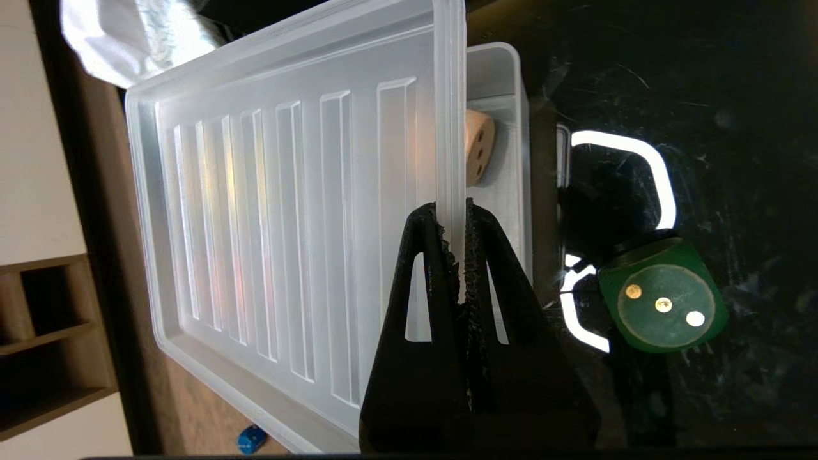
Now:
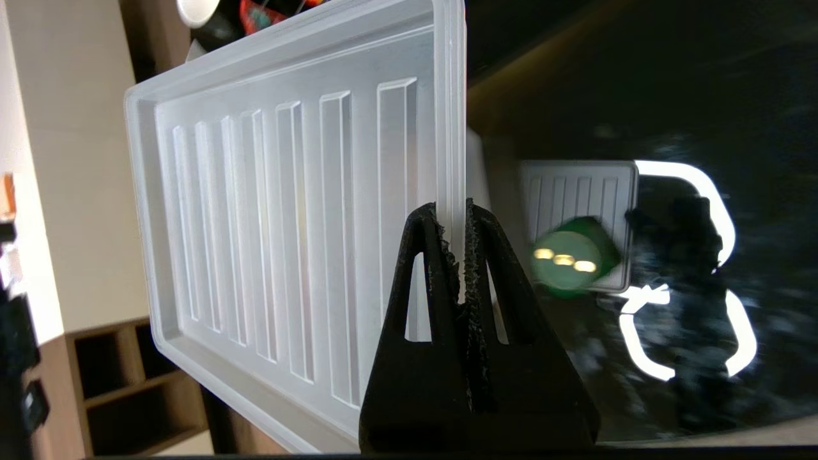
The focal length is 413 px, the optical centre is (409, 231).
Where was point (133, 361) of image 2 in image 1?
[18, 314]
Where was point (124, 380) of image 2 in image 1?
[6, 335]
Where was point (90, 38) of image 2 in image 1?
out of view
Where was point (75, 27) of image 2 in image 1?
out of view
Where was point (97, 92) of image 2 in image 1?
out of view
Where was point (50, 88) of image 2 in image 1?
out of view
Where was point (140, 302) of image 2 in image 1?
[30, 244]
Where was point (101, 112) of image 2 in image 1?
out of view
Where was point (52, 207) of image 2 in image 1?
out of view
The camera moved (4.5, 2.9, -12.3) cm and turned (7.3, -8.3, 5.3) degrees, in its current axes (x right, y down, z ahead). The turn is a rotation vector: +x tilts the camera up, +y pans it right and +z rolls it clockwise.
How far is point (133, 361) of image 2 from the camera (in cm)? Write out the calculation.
Same point in image 1: (18, 314)
Lens distortion: small
With the camera's turn undone = (18, 314) rotated by (-7.3, 8.3, -5.3) degrees = (117, 388)
Disparity in y = 388 - 361 = 27 px
Pixels from centre = 388 - 231 = 157 px
Depth = (focal length * move down - pixels from centre * move ahead) / disparity = (413 * 2.9 - 157 * (-12.3)) / 27 = (1197.7 - (-1931.1)) / 27 = 3128.8 / 27 = 115.9 cm
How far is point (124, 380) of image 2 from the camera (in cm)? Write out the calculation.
Same point in image 1: (6, 335)
Lens distortion: small
With the camera's turn undone = (6, 335) rotated by (-7.3, 8.3, -5.3) degrees = (107, 409)
Disparity in y = 409 - 380 = 29 px
Pixels from centre = 409 - 231 = 178 px
Depth = (focal length * move down - pixels from centre * move ahead) / disparity = (413 * 2.9 - 178 * (-12.3)) / 29 = (1197.7 - (-2189.4)) / 29 = 3387.1 / 29 = 116.8 cm
